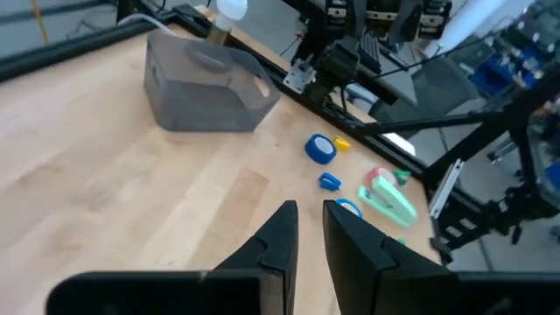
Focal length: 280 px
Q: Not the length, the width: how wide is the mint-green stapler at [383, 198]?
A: 56 mm
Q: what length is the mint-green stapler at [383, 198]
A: 101 mm
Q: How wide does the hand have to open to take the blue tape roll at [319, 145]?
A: 60 mm
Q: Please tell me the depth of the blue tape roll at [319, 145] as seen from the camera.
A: 553 mm
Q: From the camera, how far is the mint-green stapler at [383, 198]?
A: 547 mm
